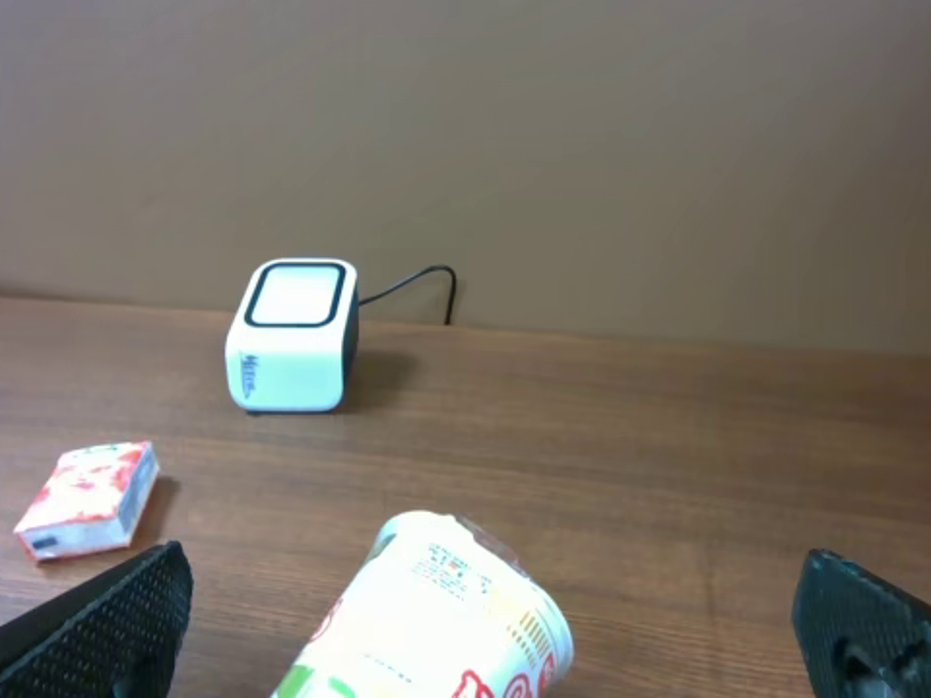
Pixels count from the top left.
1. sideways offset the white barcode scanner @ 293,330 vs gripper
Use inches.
6.1 inches to the left
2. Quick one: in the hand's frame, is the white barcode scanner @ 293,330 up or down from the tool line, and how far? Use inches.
4.7 inches down
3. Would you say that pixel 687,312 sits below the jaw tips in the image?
no
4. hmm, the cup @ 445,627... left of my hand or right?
left
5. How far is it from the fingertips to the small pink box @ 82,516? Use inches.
about 13.4 inches
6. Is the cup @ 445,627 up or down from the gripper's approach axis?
down
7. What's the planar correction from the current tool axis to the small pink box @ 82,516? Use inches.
8.9 inches to the left / 6.1 inches down
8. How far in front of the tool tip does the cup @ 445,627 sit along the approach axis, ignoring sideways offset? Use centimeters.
about 8.5 centimeters
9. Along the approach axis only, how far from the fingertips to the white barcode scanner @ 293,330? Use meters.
about 0.374 meters
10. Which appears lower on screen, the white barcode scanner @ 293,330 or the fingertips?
the fingertips
